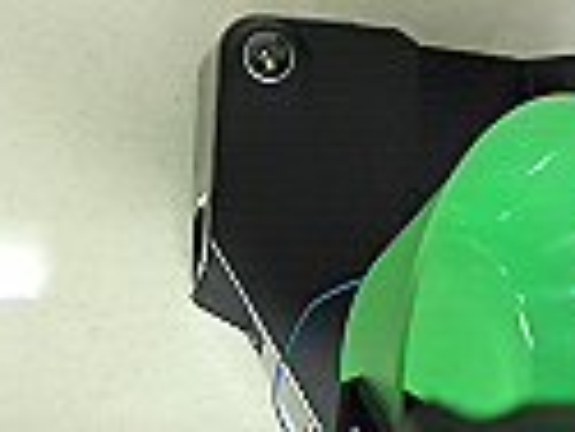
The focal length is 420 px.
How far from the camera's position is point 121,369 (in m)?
0.720

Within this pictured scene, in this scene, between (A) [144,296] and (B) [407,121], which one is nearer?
(B) [407,121]

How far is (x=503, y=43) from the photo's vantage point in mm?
820

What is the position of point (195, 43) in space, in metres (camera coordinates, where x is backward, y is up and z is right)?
(-0.726, 0.300, -0.159)

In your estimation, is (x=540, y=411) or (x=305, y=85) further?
(x=305, y=85)

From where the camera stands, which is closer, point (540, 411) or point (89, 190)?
point (540, 411)

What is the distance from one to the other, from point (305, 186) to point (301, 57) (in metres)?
0.141

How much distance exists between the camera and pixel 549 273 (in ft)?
0.651

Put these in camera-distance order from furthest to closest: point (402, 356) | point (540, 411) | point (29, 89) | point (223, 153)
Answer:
point (29, 89) → point (223, 153) → point (402, 356) → point (540, 411)

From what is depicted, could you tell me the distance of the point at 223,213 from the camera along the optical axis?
1.345 feet

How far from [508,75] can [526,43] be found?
15.31 inches

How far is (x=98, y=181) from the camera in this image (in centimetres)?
70.1

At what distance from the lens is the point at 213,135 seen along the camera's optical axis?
1.394 ft

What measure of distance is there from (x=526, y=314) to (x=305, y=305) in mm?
226

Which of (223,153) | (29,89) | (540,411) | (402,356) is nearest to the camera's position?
(540,411)

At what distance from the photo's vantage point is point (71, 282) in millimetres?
700

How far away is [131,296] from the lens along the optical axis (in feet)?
2.350

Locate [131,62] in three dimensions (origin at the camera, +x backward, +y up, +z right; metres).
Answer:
(-0.700, 0.257, -0.260)

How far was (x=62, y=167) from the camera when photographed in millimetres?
684

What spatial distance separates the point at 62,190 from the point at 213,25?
1.256 ft

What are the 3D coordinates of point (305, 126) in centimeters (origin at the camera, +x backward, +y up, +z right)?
(-43.7, 9.4, 1.9)

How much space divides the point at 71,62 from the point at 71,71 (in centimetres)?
1.4

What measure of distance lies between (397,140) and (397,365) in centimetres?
32.3
